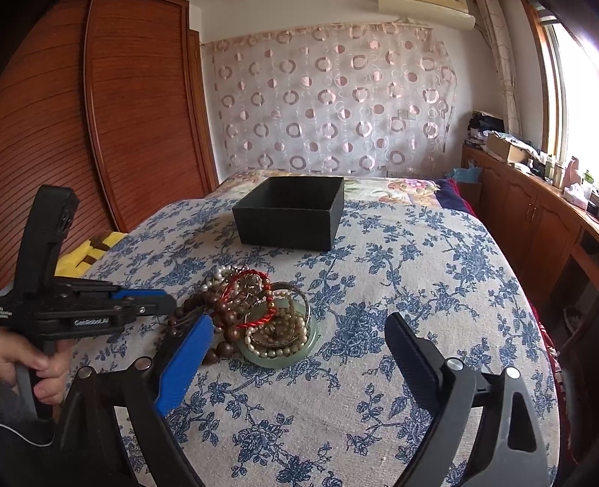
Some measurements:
Q1. Tell me which of the bed at <376, 376> and the black box at <291, 217> sits nearer to the lens.
A1. bed

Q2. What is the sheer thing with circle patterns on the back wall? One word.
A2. Curtain

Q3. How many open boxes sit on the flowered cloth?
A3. Just one

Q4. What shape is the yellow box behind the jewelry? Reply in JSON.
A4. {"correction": "the box behind the jewelry is black, not yellow", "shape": "rectangular"}

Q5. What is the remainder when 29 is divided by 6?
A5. The remainder is 5.

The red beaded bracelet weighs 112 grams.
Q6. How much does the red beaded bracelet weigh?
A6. The red beaded bracelet weighs 112 grams.

